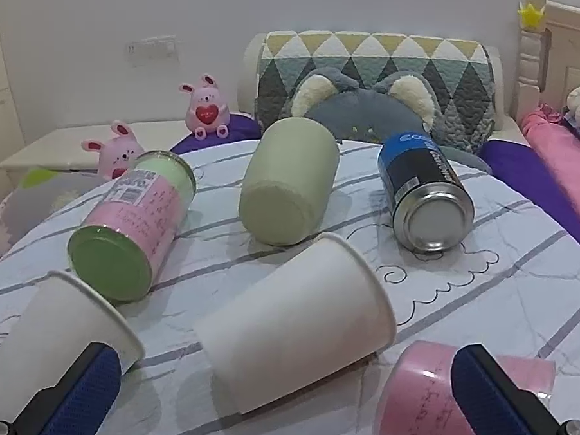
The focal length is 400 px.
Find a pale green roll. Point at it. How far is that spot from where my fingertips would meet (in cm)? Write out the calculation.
Where the fingertips would meet: pixel (287, 345), depth ≈ 12.9 cm
Pale green roll: pixel (289, 179), depth ≈ 29.1 cm
Ahead = object depth − fingertip depth = 29.1 − 12.9 = 16.2 cm
Right of the fingertips ≈ 0.3 cm
Down from the fingertips ≈ -7.8 cm
Straight-line distance = √(ahead² + right² + down²) = √(16.2² + 0.3² + (-7.8)²) = 18.0 cm
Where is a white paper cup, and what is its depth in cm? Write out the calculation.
Pixel: (321, 312)
Edges: (215, 374), (375, 276)
Apparent size = √((375 − 215)² + (374 − 276)²) = 188 px
True size ≈ 8.5 cm
Depth = focal length × true size / apparent size = 400 × 8.5 / 188 = 18.1 cm
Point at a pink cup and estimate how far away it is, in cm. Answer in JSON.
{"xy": [420, 425], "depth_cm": 13.4}
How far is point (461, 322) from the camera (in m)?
0.230
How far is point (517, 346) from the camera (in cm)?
20.5
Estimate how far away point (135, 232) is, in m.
0.247
